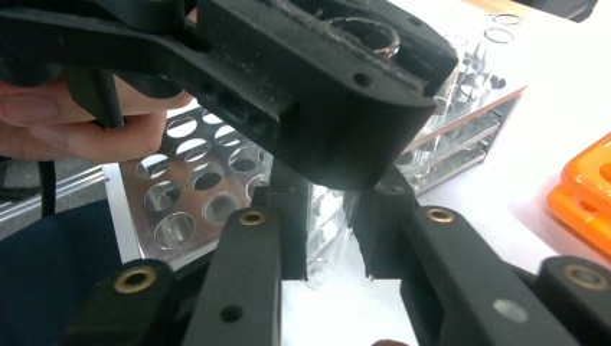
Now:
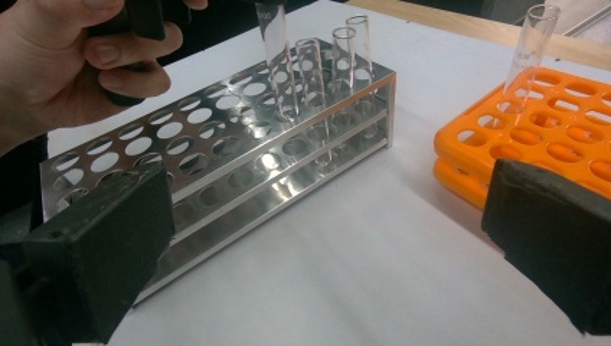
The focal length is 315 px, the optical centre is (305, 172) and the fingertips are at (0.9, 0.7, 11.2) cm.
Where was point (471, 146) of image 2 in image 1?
[608, 181]
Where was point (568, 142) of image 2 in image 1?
out of view
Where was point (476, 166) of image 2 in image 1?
[607, 204]
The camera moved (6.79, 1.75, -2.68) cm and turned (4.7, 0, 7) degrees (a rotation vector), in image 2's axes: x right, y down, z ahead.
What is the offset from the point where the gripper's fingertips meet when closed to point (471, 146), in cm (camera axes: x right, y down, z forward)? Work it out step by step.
Match in image 1: (608, 181)
Lens distortion: small
With the camera's turn undone = (608, 181) rotated by (-4.7, 0, -7) degrees = (609, 170)
Disparity in x = 609 − 471 = 138 px
Pixels from centre = 609 − 305 = 304 px
Depth = (focal length × move right − pixels from centre × move ahead) ÷ disparity = (315 × 6.79 − 304 × (-2.68)) ÷ 138 = (2138.85 − (-814.72)) ÷ 138 = 2953.57 ÷ 138 = 21.4 cm
Right of the camera = (x − centre x) × depth ÷ focal length = (471 − 305) × 21.4 ÷ 315 = 11.3 cm
Down from the camera = (y − centre y) × depth ÷ focal length = (146 − 172) × 21.4 ÷ 315 = -1.8 cm
Offset = (right, down, depth) − fingertips = (11.3, -1.8, 21.4) − (0.9, 0.7, 11.2) = (10.4, -2.5, 10.2) cm
Between the fingers? no
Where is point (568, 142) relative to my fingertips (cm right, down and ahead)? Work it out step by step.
Match in image 1: out of view, so can't triangulate
Estimated depth ≈ 18.9 cm
Right of the camera ≈ 16.0 cm
Down from the camera ≈ -1.9 cm
Offset = (right, down, depth) − fingertips = (16.0, -1.9, 18.9) − (0.9, 0.7, 11.2) = (15.1, -2.6, 7.7) cm
Between the fingers? no
